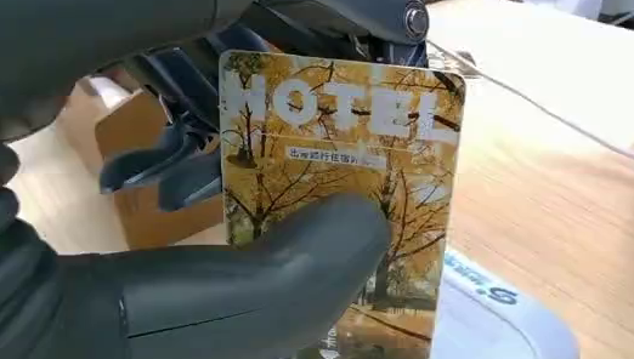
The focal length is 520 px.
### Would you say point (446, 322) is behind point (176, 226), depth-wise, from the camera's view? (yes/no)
no

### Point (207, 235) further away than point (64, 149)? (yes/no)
no

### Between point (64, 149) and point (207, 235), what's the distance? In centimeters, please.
13.0 cm

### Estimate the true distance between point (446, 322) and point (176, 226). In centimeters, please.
13.7 cm

